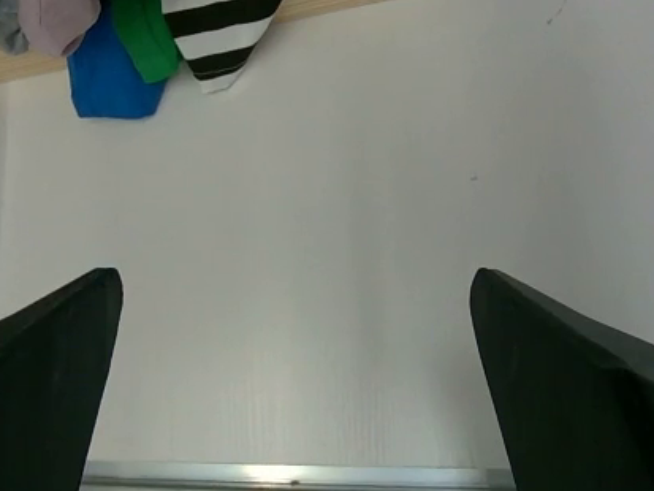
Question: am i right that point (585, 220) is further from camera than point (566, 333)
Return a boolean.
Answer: True

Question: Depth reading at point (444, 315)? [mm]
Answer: 419

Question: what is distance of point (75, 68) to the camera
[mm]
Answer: 480

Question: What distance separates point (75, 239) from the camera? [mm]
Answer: 507

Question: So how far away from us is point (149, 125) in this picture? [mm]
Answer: 503

